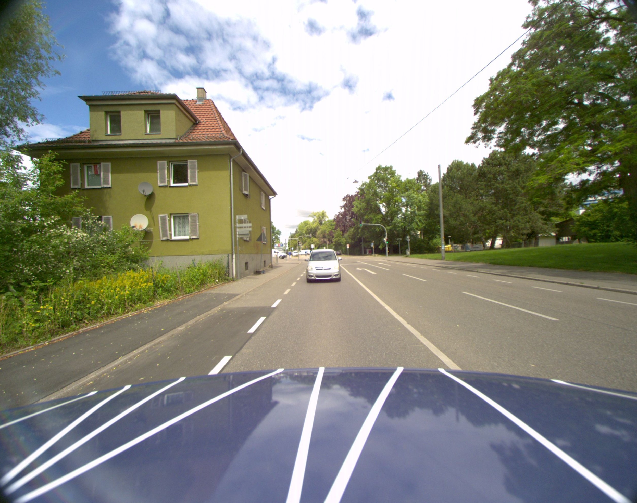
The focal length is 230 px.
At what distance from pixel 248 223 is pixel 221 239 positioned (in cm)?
308

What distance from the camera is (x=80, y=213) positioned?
5864 millimetres

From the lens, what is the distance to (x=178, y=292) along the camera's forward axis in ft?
26.8

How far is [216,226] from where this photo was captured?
11.9 metres

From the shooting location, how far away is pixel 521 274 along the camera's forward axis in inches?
466

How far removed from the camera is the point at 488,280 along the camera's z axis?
11.3 meters

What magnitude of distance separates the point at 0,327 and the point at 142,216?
938 cm

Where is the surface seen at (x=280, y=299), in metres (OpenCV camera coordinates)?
(-1.34, 1.68, 8.20)

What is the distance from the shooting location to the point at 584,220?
24099 mm

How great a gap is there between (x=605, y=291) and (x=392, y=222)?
38.9 m

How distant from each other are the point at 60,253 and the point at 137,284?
7.29 feet

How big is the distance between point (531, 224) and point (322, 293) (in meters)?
48.4

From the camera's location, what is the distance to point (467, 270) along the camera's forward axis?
1518cm

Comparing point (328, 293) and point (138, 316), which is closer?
point (138, 316)

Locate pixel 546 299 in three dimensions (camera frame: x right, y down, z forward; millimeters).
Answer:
(6923, 1461, 6938)

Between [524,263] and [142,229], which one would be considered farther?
[524,263]

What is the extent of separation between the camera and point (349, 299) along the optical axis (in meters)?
7.62

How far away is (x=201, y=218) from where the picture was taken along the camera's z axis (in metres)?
11.9

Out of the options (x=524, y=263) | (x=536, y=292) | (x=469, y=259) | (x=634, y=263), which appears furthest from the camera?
(x=469, y=259)

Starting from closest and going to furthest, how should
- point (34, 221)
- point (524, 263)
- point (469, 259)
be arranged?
point (34, 221)
point (524, 263)
point (469, 259)

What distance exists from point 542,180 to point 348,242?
52.4 metres

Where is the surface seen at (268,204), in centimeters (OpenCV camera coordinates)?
(-435, -409, 2017)

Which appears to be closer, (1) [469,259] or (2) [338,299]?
(2) [338,299]
